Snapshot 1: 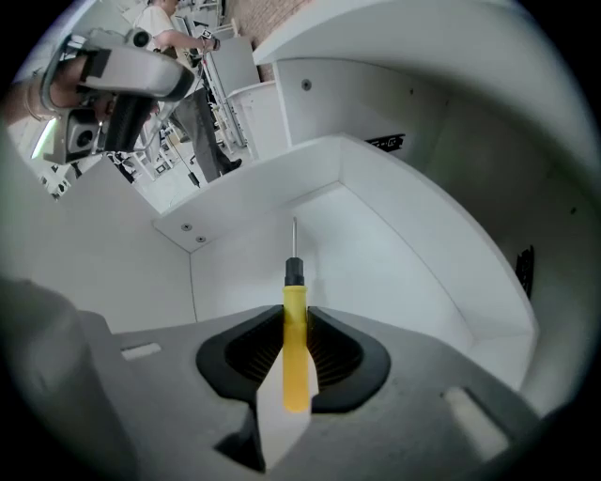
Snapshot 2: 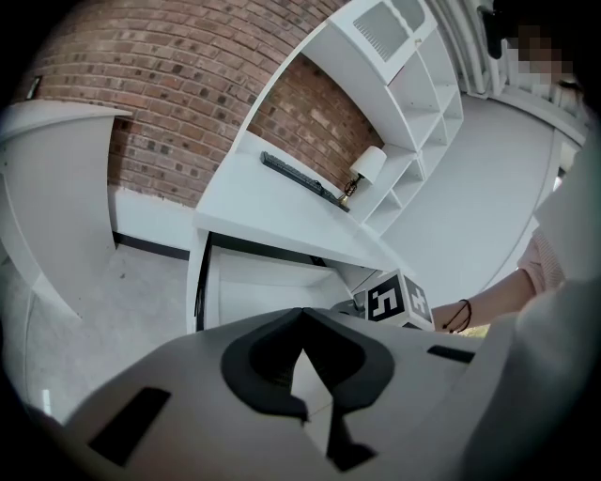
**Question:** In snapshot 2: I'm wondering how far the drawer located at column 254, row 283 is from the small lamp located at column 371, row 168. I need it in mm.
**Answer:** They're about 746 millimetres apart.

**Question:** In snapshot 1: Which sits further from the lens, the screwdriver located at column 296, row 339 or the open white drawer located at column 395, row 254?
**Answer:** The open white drawer is further away.

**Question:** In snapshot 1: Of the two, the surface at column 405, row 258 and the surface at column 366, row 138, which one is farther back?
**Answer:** Looks like the surface at column 366, row 138.

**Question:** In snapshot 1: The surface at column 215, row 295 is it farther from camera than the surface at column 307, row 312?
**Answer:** Yes

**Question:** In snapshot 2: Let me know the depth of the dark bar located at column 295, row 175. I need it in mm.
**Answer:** Close to 554 millimetres.

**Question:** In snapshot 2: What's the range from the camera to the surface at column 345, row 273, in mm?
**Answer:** The depth is 422 millimetres.

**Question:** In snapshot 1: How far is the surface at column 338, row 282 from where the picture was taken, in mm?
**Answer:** Depth: 155 millimetres.

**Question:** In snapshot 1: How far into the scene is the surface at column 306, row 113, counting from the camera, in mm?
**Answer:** The depth is 152 millimetres.

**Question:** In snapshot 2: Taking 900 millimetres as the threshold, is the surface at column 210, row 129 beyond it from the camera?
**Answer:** No

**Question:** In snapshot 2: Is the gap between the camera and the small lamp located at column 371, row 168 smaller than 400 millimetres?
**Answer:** No

